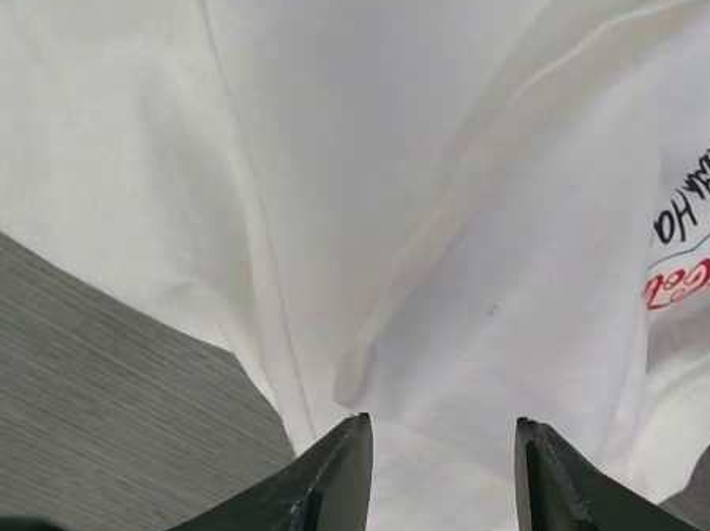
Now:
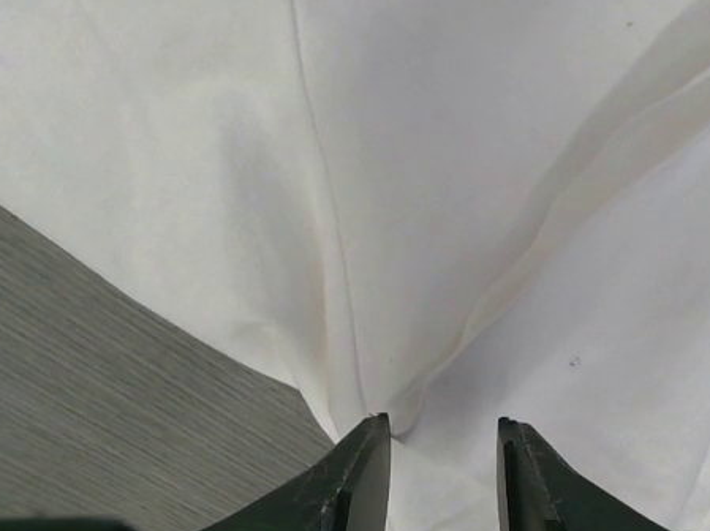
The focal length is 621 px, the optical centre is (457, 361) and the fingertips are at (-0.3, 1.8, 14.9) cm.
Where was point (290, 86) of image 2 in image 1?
[200, 47]
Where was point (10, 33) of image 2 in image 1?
out of view
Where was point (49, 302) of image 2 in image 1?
out of view
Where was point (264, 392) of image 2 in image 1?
[193, 359]
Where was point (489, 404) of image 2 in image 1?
[417, 355]
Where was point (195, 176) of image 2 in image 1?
[107, 139]
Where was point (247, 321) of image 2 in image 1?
[174, 282]
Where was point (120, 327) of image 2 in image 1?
[40, 298]
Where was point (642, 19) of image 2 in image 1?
out of view
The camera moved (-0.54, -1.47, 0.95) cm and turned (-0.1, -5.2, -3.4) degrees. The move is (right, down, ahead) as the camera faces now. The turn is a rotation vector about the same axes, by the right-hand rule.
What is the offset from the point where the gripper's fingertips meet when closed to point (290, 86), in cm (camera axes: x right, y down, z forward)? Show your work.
In image 1: (200, 47)
Lens distortion: small
Without the rotation = (200, 47) rotated by (0.1, 5.2, 3.4) degrees = (282, 43)
Parallax in y = 43 - 86 = -43 px
Pixels from centre = 43 - 361 = -318 px
Depth = (focal length × move down - pixels from centre × move ahead) / parallax = (621 × (-1.47) - (-318) × 0.95) / (-43) = (-912.87 - (-302.1)) / (-43) = -610.77 / (-43) = 14.2 cm
Right of the camera = (x - centre x) × depth / focal length = (290 - 457) × 14.2 / 621 = -3.8 cm
Down from the camera = (y - centre y) × depth / focal length = (86 - 361) × 14.2 / 621 = -6.3 cm
Offset = (right, down, depth) - fingertips = (-3.8, -6.3, 14.2) - (-0.3, 1.8, 14.9) = (-3.5, -8.1, -0.7) cm
Between the fingers? no
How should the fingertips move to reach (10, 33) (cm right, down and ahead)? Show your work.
In image 1: out of view, so can't triangulate
Depth ≈ 13.0 cm
Right of the camera = (x - centre x) × depth / focal length = (10 - 457) × 13.0 / 621 = -9.4 cm
Down from the camera = (y - centre y) × depth / focal length = (33 - 361) × 13.0 / 621 = -6.9 cm
Offset = (right, down, depth) - fingertips = (-9.4, -6.9, 13.0) - (-0.3, 1.8, 14.9) = (-9.1, -8.7, -1.9) cm
Between the fingers? no
